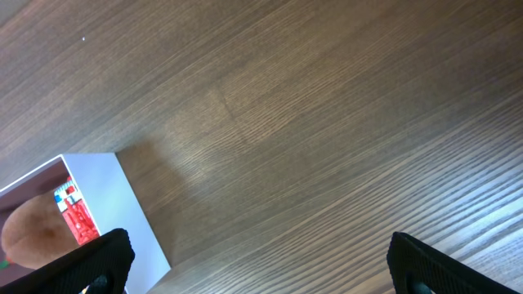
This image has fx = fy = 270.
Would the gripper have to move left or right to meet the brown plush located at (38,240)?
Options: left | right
left
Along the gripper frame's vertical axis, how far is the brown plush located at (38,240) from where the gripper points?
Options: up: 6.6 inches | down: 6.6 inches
down: 6.6 inches
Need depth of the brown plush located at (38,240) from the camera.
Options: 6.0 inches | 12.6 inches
12.6 inches
